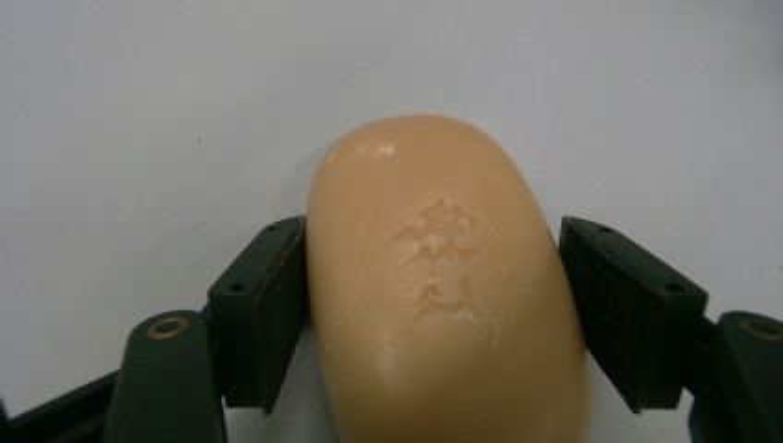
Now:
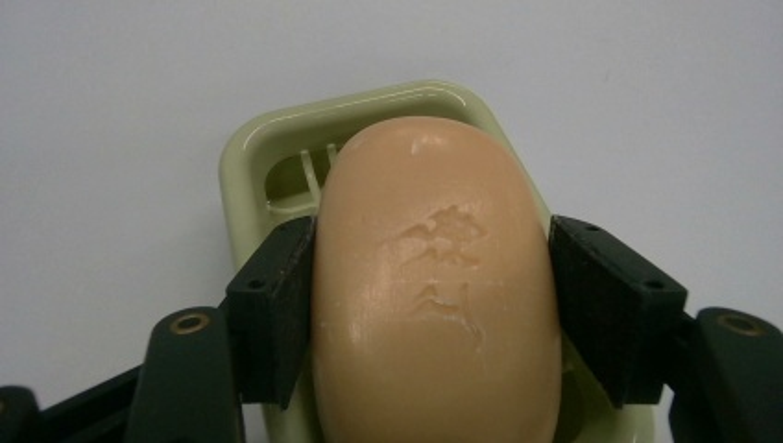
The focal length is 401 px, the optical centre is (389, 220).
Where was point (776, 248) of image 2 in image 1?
[135, 285]
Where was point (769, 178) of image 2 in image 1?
[162, 173]
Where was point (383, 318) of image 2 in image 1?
moved
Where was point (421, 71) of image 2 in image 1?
out of view
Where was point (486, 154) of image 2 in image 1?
moved
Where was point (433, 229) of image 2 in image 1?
moved
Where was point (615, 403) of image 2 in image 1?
on the gripper
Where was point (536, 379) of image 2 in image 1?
moved
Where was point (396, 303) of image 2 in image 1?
moved
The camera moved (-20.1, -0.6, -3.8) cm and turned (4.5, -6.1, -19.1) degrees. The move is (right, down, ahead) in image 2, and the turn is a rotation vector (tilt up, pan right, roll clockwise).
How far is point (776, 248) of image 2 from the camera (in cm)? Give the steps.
In image 1: (135, 285)
Lens distortion: small
Corrected for the turn = (135, 285) rotated by (-4.5, 6.1, 19.1) degrees = (177, 236)
Shift in x = 177 - 776 = -599 px
Pixels from centre = 177 - 389 = -212 px
Depth = (focal length * move right - pixels from centre * move ahead) / shift = (401 * (-20.1) - (-212) * (-3.8)) / (-599) = (-8060.1 - 805.6) / (-599) = -8865.7 / (-599) = 14.8 cm
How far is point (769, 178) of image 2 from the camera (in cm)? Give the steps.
In image 1: (162, 173)
Lens distortion: small
Corrected for the turn = (162, 173) rotated by (-4.5, 6.1, 19.1) degrees = (238, 145)
Shift in x = 238 - 769 = -531 px
Pixels from centre = 238 - 389 = -151 px
Depth = (focal length * move right - pixels from centre * move ahead) / shift = (401 * (-20.1) - (-151) * (-3.8)) / (-531) = (-8060.1 - 573.8) / (-531) = -8633.9 / (-531) = 16.3 cm
